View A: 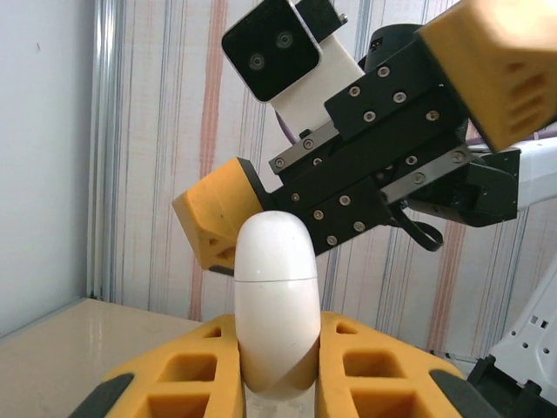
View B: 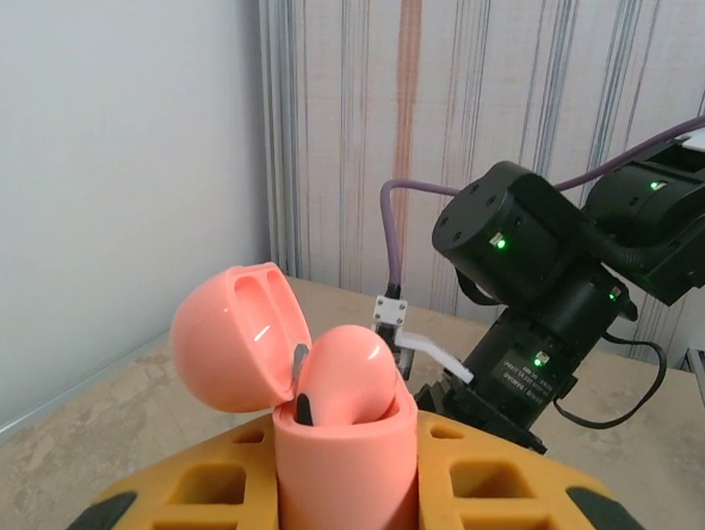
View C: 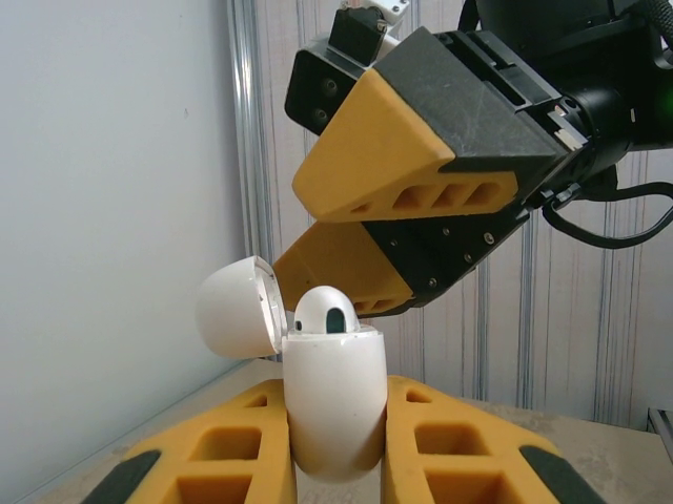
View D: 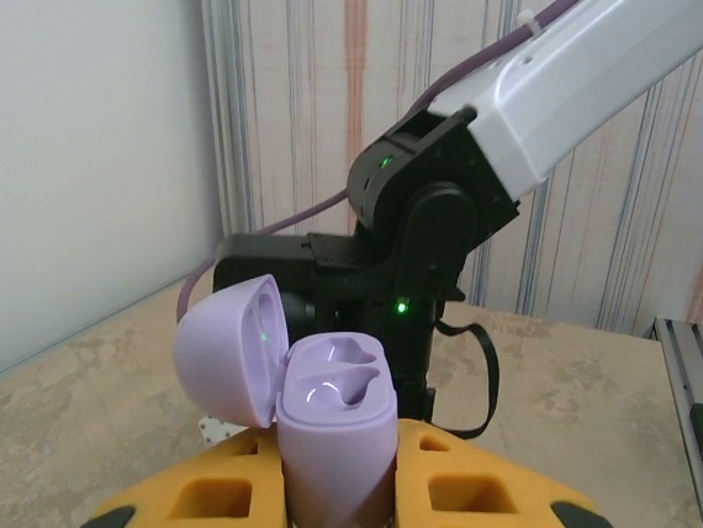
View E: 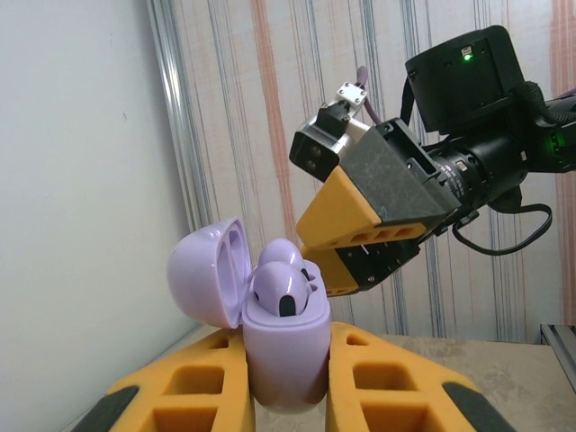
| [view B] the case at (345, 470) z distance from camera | 6.3 cm |
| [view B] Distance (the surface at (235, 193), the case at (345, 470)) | 90.4 cm |
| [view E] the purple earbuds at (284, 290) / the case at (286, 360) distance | 1.4 cm |
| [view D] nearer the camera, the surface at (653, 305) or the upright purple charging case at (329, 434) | the upright purple charging case at (329, 434) |
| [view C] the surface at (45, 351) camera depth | 60.1 cm |
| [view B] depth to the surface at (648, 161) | 29.6 cm |
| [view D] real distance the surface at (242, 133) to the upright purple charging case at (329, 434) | 88.1 cm |
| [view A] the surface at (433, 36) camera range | 12.2 cm |
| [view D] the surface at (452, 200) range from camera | 21.3 cm |
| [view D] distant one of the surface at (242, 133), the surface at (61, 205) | the surface at (242, 133) |
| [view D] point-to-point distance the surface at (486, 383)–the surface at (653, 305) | 31.9 cm |
